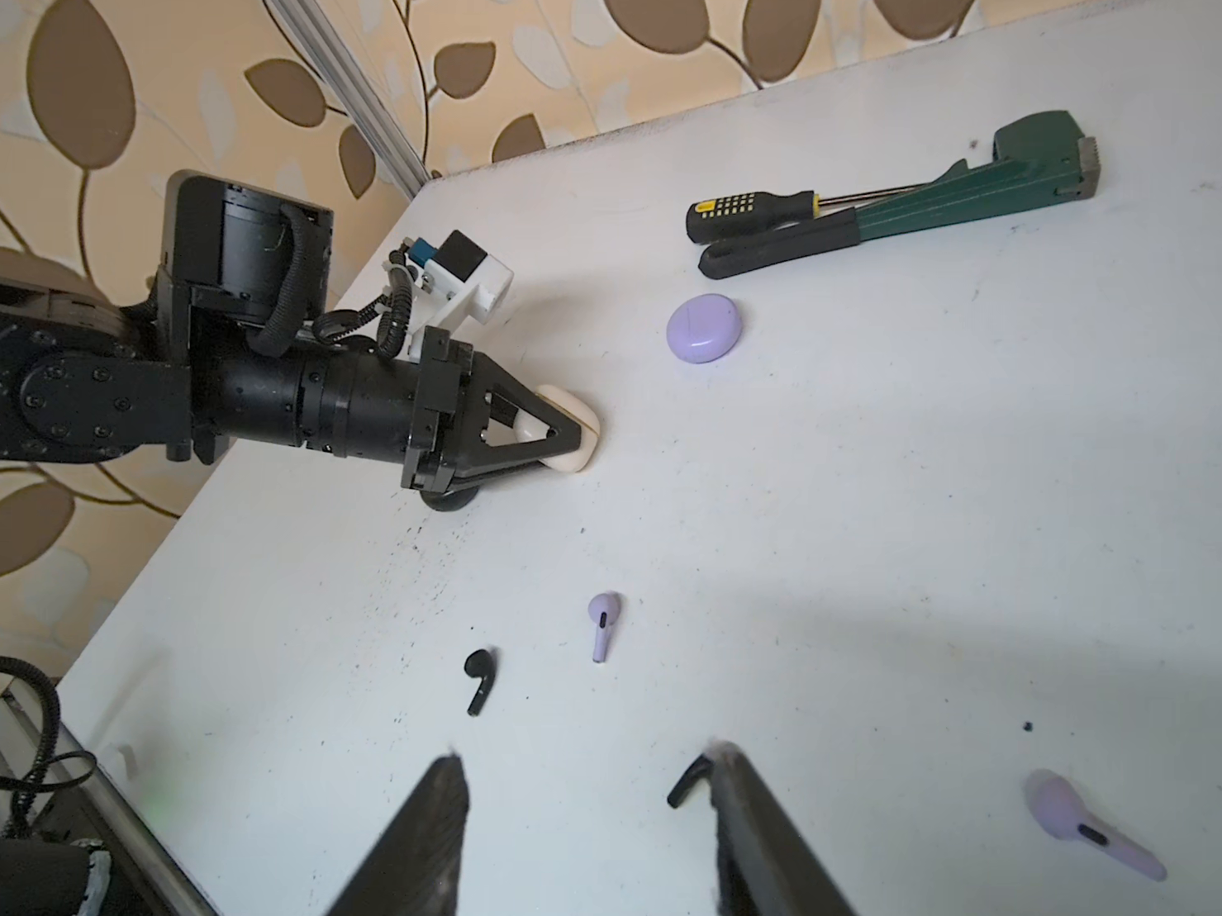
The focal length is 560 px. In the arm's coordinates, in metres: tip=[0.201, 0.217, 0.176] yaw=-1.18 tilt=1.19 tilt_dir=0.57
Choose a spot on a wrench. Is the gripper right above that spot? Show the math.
Wrench: at (977, 184)
Where the gripper would land: (768, 876)
Error right in the image ≈ 0.193 m
Error up in the image ≈ 0.308 m
Image right, in the arm's axes = (cos(yaw), sin(yaw)) = (cos(-1.18), sin(-1.18)) = (0.381, -0.925)
Image up, in the arm's axes = (-sin(yaw), cos(yaw)) = (0.925, 0.381)
Move = error right × image right + error up × image up = 0.193 × (0.381, -0.925) + 0.308 × (0.925, 0.381) = (0.358, -0.061) m
Goal = tip + move = (0.201, 0.217) + (0.358, -0.061) = (0.559, 0.156) m
Length of the move = √(0.358² + (-0.061)²) = 0.363 m
Lined up (within 0.02 m)? 0.363 ≥ 0.02, so no
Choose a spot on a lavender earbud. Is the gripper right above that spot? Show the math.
Lavender earbud: at (603, 624)
Where the gripper would land: (768, 876)
Error right in the image ≈ -0.059 m
Error up in the image ≈ 0.102 m
Image right, in the arm's axes = (cos(yaw), sin(yaw)) = (cos(-1.18), sin(-1.18)) = (0.381, -0.925)
Image up, in the arm's axes = (-sin(yaw), cos(yaw)) = (0.925, 0.381)
Move = error right × image right + error up × image up = -0.059 × (0.381, -0.925) + 0.102 × (0.925, 0.381) = (0.072, 0.093) m
Goal = tip + move = (0.201, 0.217) + (0.072, 0.093) = (0.273, 0.310) m
Length of the move = √(0.072² + 0.093²) = 0.118 m
Lined up (within 0.02 m)? 0.118 ≥ 0.02, so no
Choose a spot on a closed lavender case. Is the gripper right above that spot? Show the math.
Closed lavender case: at (705, 329)
Where the gripper would land: (768, 876)
Error right in the image ≈ 0.022 m (measured in the arm's xy plane; from this camera angle, the point appears left of the landing spot)
Error up in the image ≈ 0.272 m
Image right, in the arm's axes = (cos(yaw), sin(yaw)) = (cos(-1.18), sin(-1.18)) = (0.381, -0.925)
Image up, in the arm's axes = (-sin(yaw), cos(yaw)) = (0.925, 0.381)
Move = error right × image right + error up × image up = 0.022 × (0.381, -0.925) + 0.272 × (0.925, 0.381) = (0.260, 0.083) m
Goal = tip + move = (0.201, 0.217) + (0.260, 0.083) = (0.461, 0.300) m
Length of the move = √(0.260² + 0.083²) = 0.273 m
Lined up (within 0.02 m)? 0.273 ≥ 0.02, so no
